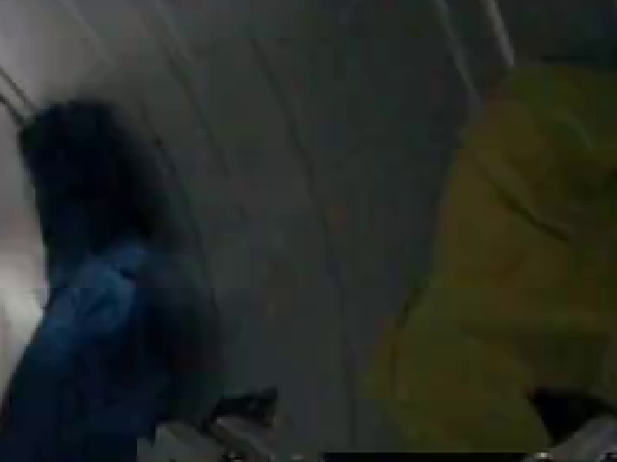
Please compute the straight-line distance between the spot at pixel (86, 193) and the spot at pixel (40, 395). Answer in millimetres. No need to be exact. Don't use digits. one hundred twenty-eight millimetres
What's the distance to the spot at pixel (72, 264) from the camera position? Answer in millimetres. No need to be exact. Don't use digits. three hundred seventy-eight millimetres
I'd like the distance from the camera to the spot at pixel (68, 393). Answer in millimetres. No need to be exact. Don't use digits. three hundred seventy-nine millimetres
